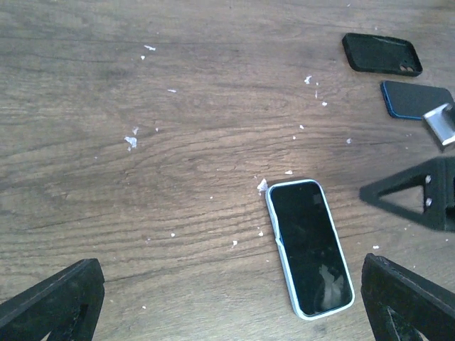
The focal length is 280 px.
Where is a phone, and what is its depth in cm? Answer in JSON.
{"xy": [316, 273], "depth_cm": 31.2}
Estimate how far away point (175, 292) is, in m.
0.276
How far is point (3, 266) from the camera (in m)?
0.245
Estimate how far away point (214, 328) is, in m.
0.274
